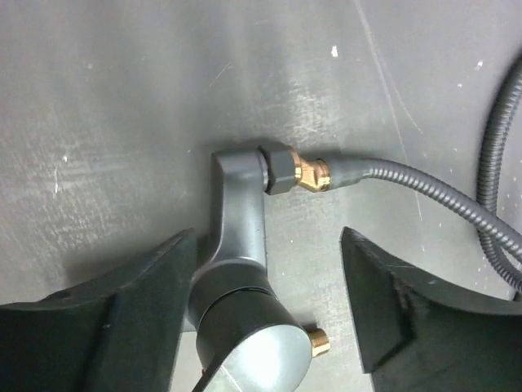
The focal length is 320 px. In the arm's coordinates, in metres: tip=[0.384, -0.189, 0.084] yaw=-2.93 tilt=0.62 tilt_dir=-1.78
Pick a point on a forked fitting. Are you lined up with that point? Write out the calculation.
Forked fitting: pixel (241, 220)
Spot straight below the gripper: (250, 211)
Offset right in the image ~ -0.006 m
Offset up in the image ~ -0.005 m
Image right, in the arm's axes = (cos(yaw), sin(yaw)) = (cos(-2.93), sin(-2.93)) = (-0.978, -0.210)
Image up, in the arm's axes = (-sin(yaw), cos(yaw)) = (0.210, -0.978)
Move = offset right * image right + offset up * image up = -0.006 * (-0.978, -0.210) + (-0.005) * (0.210, -0.978) = (0.005, 0.006) m
Target = tip + move = (0.384, -0.189) + (0.005, 0.006) = (0.389, -0.183) m
Length of the move = sqrt(0.005**2 + 0.006**2) = 0.008 m
Lined up (within 0.02 m)? 0.008 < 0.02, so yes
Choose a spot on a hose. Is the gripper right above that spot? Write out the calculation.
Hose: pixel (408, 181)
Spot straight below the gripper: (250, 211)
Offset right in the image ~ 0.113 m
Offset up in the image ~ 0.005 m
Image right, in the arm's axes = (cos(yaw), sin(yaw)) = (cos(-2.93), sin(-2.93)) = (-0.978, -0.210)
Image up, in the arm's axes = (-sin(yaw), cos(yaw)) = (0.210, -0.978)
Move = offset right * image right + offset up * image up = 0.113 * (-0.978, -0.210) + 0.005 * (0.210, -0.978) = (-0.109, -0.029) m
Target = tip + move = (0.384, -0.189) + (-0.109, -0.029) = (0.275, -0.218) m
Length of the move = sqrt((-0.109)**2 + (-0.029)**2) = 0.113 m
Lined up (within 0.02 m)? 0.113 >= 0.02, so no
